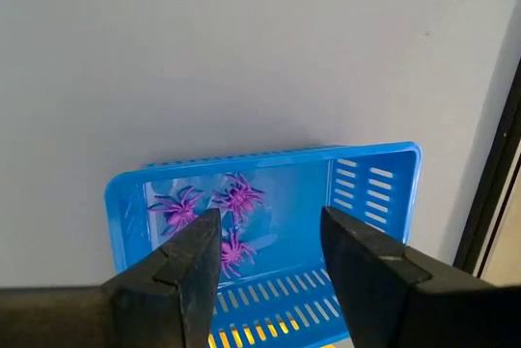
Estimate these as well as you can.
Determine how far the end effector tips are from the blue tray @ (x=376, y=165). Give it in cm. 10.2 centimeters
